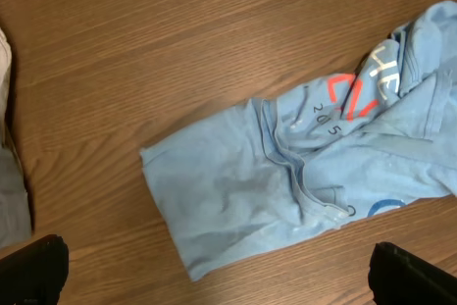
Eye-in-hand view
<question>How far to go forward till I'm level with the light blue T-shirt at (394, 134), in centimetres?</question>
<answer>about 26 centimetres</answer>
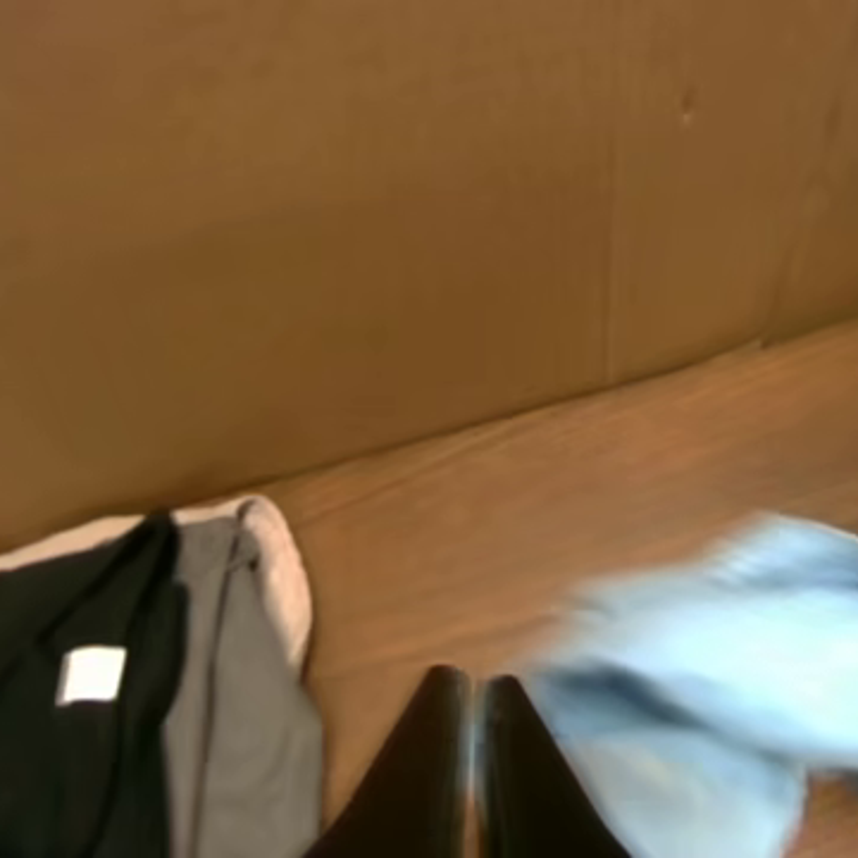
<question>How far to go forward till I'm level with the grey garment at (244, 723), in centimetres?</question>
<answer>about 26 centimetres</answer>
